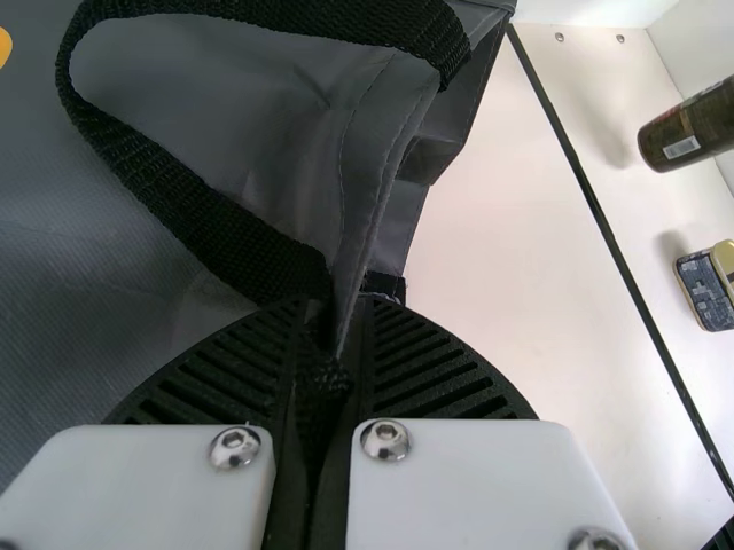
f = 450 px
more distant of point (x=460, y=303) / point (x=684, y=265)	Point (x=684, y=265).
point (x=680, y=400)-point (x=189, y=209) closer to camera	Point (x=189, y=209).
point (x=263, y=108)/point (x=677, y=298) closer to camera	Point (x=263, y=108).
